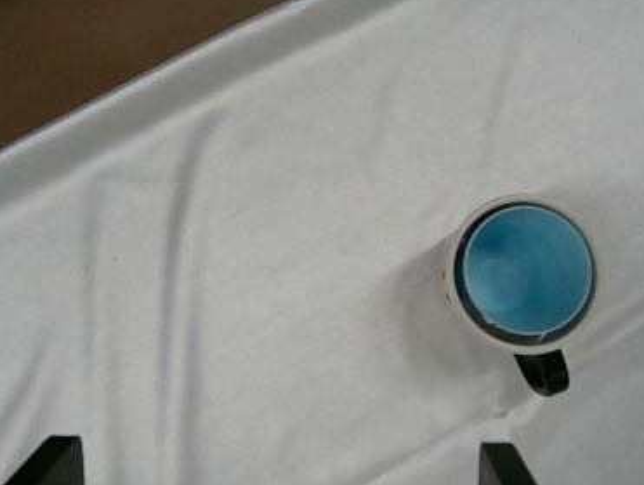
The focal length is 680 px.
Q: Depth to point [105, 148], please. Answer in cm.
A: about 50.0 centimeters
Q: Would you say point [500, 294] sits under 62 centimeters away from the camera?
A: yes
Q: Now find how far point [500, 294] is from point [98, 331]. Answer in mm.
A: about 288 millimeters
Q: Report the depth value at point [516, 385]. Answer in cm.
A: about 47.9 centimeters
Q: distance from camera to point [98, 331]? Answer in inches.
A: about 19.3 inches
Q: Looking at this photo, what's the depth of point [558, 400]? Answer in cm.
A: about 47.7 centimeters
